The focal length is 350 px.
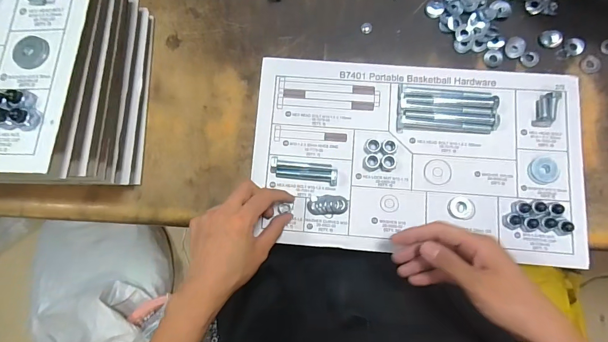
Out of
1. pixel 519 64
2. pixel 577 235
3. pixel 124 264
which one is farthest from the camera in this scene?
pixel 124 264

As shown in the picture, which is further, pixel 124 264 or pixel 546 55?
pixel 124 264

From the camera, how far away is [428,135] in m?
0.41

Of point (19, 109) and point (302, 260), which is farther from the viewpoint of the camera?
point (302, 260)

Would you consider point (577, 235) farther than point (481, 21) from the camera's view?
No

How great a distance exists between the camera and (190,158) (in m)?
0.43

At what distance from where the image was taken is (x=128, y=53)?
409mm

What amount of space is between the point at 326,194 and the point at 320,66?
0.531 feet

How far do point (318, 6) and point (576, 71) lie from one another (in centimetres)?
32.7

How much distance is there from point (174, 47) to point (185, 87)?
59 millimetres

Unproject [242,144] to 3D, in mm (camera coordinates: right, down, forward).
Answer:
(-77, -34, 433)

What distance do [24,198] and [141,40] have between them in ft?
0.81

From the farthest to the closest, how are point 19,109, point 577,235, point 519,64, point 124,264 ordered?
point 124,264, point 519,64, point 577,235, point 19,109

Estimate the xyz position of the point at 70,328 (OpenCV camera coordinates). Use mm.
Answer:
(-683, 462, 1014)

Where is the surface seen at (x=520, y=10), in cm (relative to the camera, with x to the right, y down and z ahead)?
(27.4, -20.2, 43.7)

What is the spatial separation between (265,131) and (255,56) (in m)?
0.10

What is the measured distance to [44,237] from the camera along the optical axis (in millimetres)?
1120

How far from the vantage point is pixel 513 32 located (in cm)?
43.3

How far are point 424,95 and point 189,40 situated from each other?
31.2 centimetres

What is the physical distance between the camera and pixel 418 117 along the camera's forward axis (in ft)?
1.36

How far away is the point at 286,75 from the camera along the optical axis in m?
0.43

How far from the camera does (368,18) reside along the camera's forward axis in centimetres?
44.5

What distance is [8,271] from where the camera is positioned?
1.14 metres
